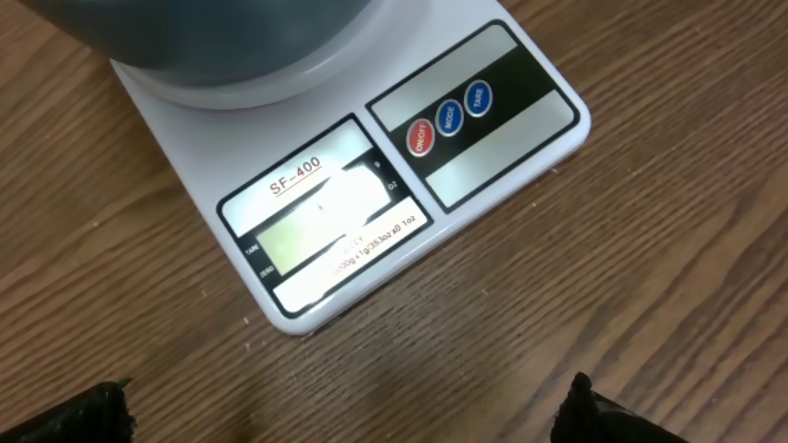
What lateral and vertical jog brings the TCP onto the line toward the white scale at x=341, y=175? Report lengths in inches. Reply in plain English.
You'd go 0.1 in to the left and 0.8 in up.
Does the TCP fall short of the white scale after 8 in along its heading? (Y/N)
N
